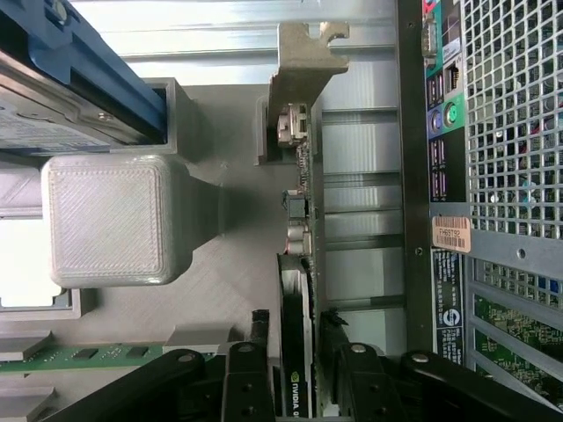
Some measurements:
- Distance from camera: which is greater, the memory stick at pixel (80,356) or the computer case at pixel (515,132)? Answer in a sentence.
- The memory stick, it's more distant.
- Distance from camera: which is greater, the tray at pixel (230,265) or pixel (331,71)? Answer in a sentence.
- The tray at pixel (230,265), it's more distant.
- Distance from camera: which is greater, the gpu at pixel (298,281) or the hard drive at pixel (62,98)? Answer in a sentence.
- The gpu, it's more distant.
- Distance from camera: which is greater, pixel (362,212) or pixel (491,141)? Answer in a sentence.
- Pixel (362,212), it's more distant.
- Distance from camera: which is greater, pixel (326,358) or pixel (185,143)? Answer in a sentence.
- Pixel (185,143), it's more distant.
